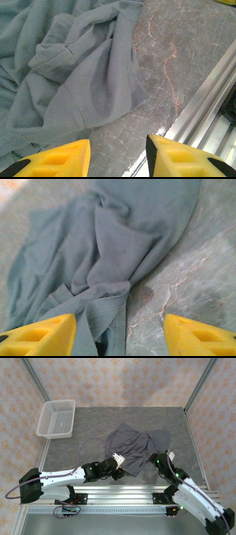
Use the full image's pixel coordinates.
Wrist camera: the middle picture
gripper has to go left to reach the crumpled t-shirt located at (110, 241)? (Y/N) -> Y
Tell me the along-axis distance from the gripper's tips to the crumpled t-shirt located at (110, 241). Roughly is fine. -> about 0.11 metres
